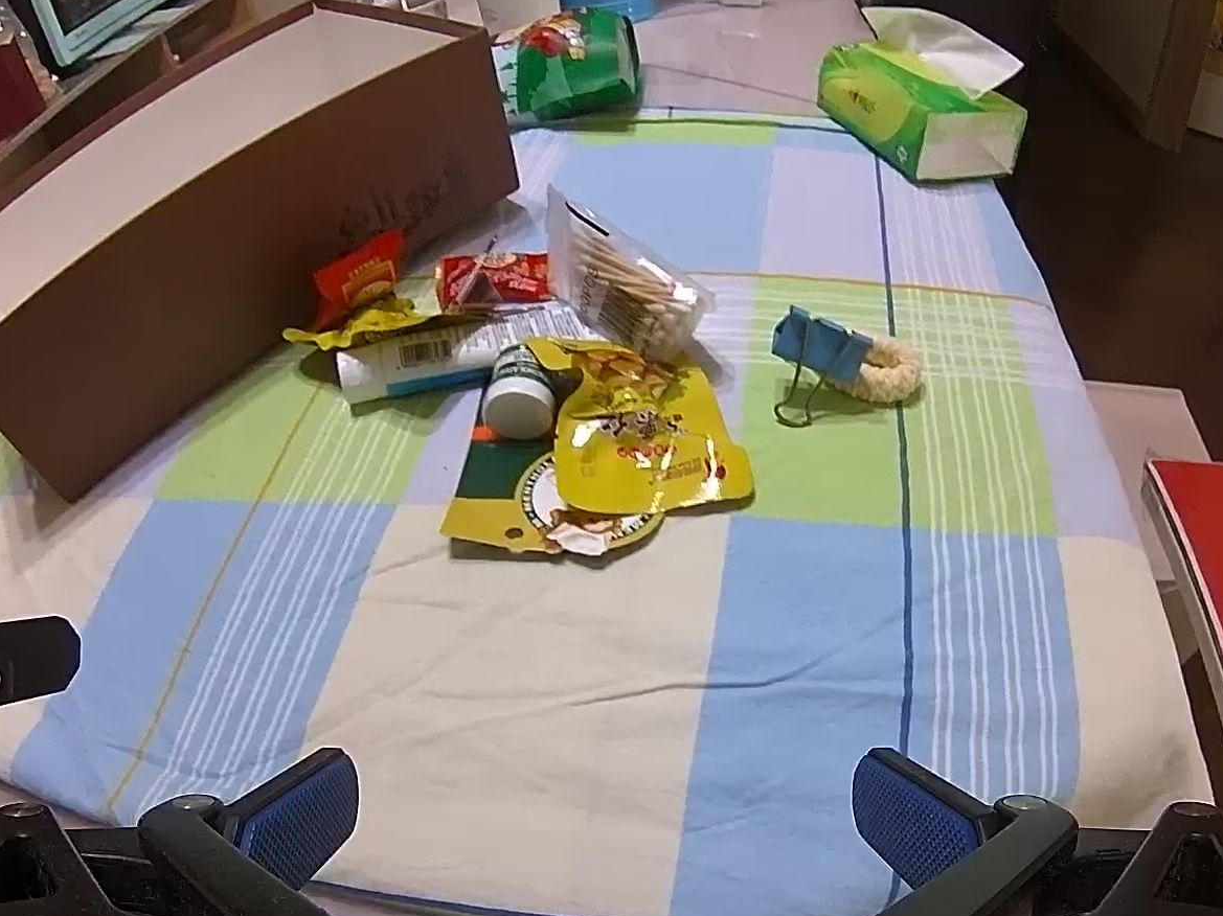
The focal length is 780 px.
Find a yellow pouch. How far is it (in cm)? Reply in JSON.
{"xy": [643, 440], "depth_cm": 33.0}
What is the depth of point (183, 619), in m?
0.318
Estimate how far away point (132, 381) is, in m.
0.357
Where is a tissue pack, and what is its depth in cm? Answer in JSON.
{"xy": [900, 105], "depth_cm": 42.6}
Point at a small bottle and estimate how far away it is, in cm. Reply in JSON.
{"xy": [522, 388], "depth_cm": 33.1}
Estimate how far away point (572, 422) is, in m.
0.327
